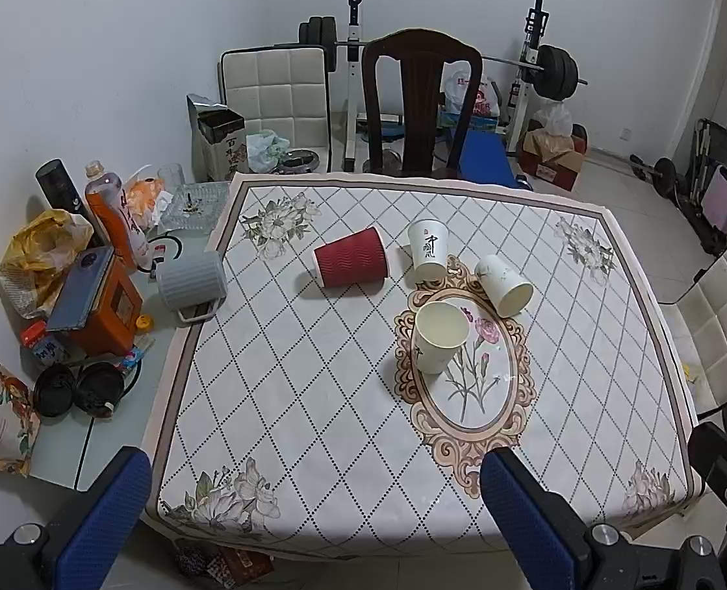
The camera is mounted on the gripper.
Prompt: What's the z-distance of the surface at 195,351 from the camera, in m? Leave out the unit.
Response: 0.561

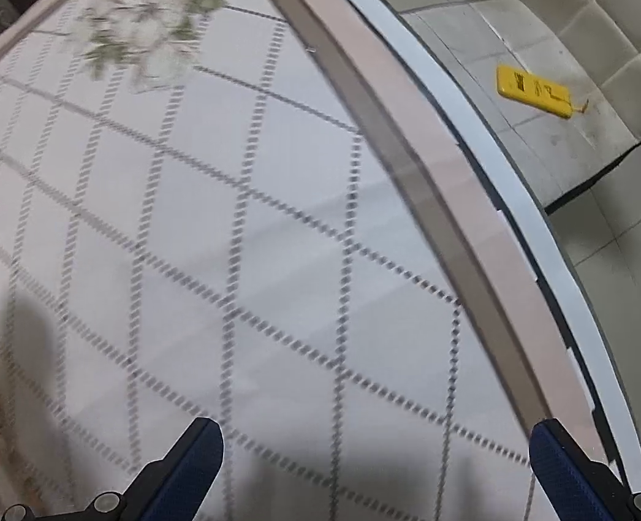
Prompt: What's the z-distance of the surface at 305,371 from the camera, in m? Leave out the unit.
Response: 0.179

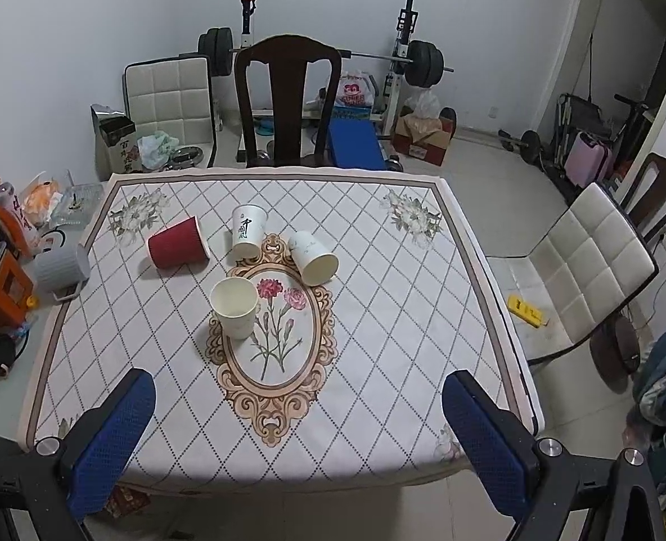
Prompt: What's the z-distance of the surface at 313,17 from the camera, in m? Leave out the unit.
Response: 1.866

